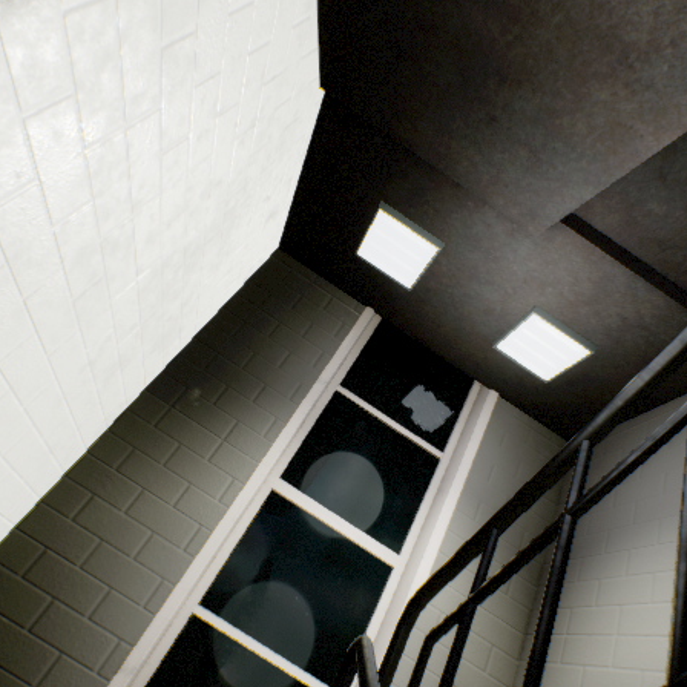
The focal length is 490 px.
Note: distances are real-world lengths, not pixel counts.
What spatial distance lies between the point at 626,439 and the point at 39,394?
362cm

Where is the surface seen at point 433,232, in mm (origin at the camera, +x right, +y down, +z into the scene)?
(603, -736, 3272)

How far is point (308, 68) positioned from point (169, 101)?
1.12 metres

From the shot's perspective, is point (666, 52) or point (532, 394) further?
point (532, 394)

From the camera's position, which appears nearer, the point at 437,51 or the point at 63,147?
the point at 63,147

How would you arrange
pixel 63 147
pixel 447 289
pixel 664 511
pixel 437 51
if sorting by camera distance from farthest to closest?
pixel 447 289, pixel 664 511, pixel 437 51, pixel 63 147

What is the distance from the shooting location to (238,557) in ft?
10.1

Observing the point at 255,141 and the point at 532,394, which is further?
the point at 532,394

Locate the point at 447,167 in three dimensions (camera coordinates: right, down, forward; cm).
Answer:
(58, -98, 276)

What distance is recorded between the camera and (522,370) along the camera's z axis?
3.76m

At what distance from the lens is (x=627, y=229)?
9.14 ft

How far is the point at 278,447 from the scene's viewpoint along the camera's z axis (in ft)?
10.8

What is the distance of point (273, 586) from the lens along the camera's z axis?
120 inches

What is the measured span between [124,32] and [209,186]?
99 cm

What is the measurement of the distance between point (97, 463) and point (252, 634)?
1363mm

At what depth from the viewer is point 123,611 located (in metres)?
2.61

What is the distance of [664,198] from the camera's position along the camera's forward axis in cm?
261

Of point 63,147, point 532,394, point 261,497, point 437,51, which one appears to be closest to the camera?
point 63,147

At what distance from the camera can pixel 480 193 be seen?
2.78 metres

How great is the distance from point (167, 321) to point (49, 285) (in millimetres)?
1176

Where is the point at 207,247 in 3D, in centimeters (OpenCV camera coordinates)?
(-75, -53, 277)

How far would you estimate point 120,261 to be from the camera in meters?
2.03

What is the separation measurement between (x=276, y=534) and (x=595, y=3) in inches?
122
